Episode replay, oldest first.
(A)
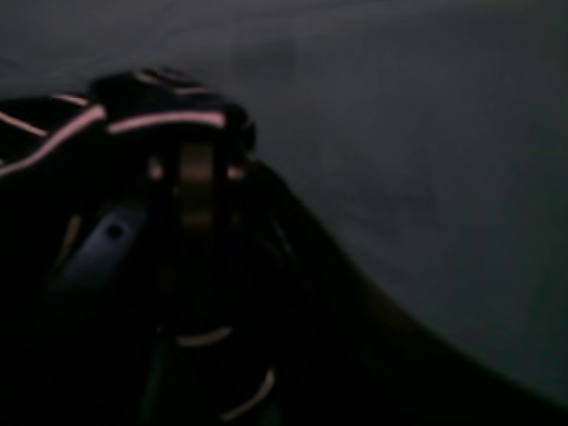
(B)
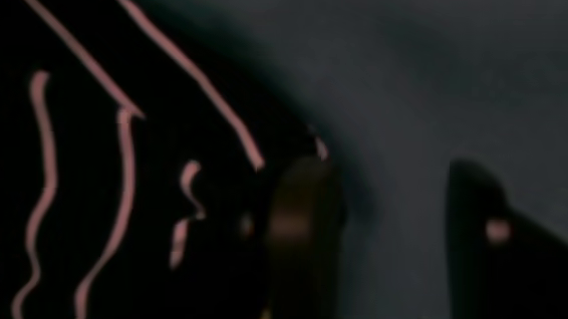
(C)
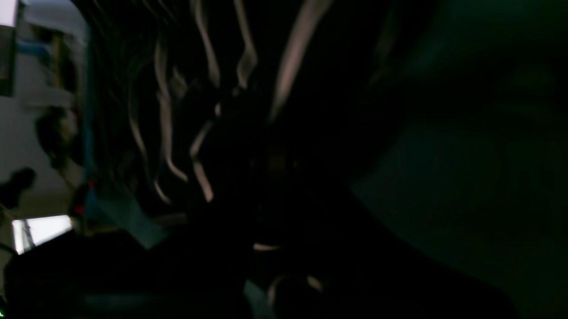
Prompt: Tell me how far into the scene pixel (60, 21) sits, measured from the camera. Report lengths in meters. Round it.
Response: 0.54 meters

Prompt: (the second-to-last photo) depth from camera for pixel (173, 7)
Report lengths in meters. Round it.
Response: 0.21 meters

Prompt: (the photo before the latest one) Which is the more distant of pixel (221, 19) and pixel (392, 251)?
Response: Pixel (221, 19)

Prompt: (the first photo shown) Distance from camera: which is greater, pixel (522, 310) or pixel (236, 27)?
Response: Pixel (236, 27)

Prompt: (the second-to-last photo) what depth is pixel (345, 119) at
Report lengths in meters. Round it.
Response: 0.18 meters

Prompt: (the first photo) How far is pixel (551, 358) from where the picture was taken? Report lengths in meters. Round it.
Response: 0.22 meters

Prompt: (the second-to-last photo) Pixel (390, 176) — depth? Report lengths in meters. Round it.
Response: 0.17 meters

